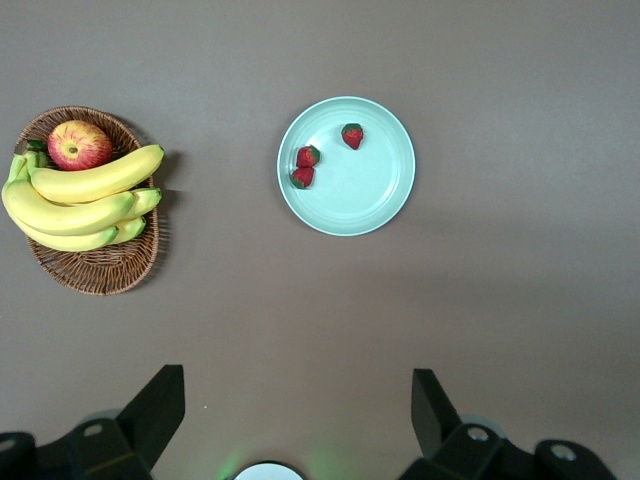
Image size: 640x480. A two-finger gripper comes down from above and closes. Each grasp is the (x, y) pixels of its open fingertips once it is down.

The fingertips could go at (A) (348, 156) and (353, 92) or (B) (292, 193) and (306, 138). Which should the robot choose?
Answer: A

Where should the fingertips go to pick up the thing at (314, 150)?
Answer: [[344, 93], [348, 155]]

